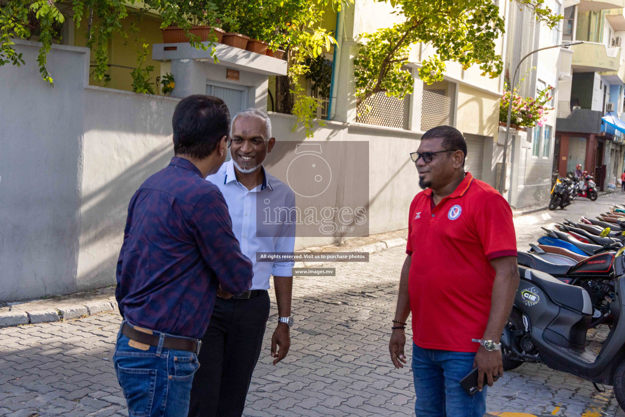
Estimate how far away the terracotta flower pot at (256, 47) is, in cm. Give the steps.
Edge pixels: (247, 43), (267, 48)
Real span: about 32.4 cm
Span in the image = sqrt((267 - 247)^2 + (48 - 43)^2) = 21 px
Focal length: about 580 px
Distance from the camera = focal length * real span / span in the image = 580 * 32.4 / 21 = 894.9 cm
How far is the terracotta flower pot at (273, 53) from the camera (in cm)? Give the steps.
Edge pixels: (266, 50), (283, 55)
Real span: about 29.6 cm
Span in the image = sqrt((283 - 266)^2 + (55 - 50)^2) = 18 px
Distance from the camera = focal length * real span / span in the image = 580 * 29.6 / 18 = 953.8 cm
